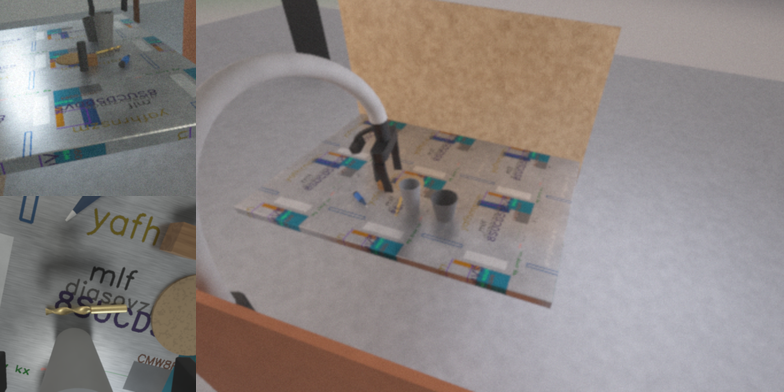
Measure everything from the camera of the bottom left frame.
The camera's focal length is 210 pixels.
Query: From the coaster at (195, 314), how far is the block at (185, 240)? Tell me briefly.
Result: Between the coaster at (195, 314) and the block at (185, 240), the distance is 0.093 m.
Query: From the cup at (74, 365), how far is the surface at (44, 244)? Tell me briefly.
Result: Between the cup at (74, 365) and the surface at (44, 244), the distance is 0.124 m.
Query: From the surface at (58, 221), how far is the surface at (130, 391)? Tell me briefly.
Result: Between the surface at (58, 221) and the surface at (130, 391), the distance is 0.225 m.
